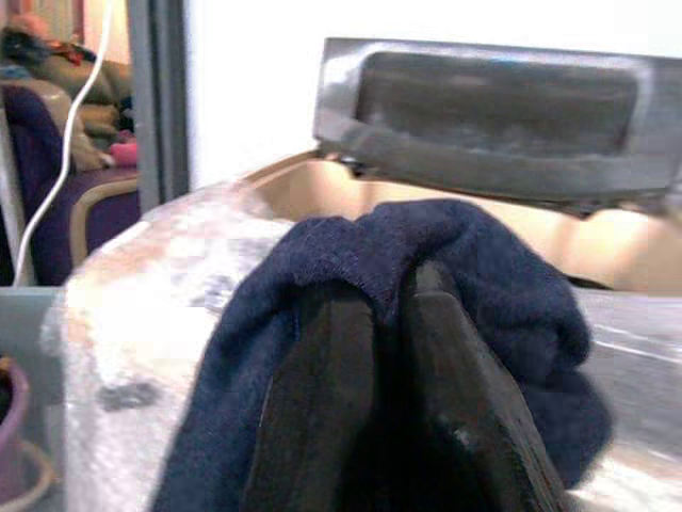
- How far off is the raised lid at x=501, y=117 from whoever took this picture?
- 44.8 cm
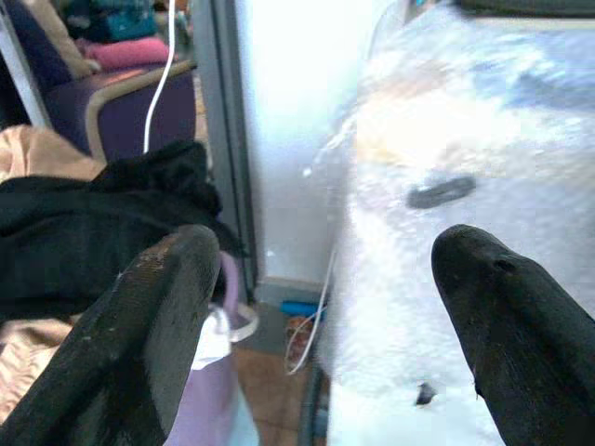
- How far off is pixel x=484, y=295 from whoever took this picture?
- 7.7 cm
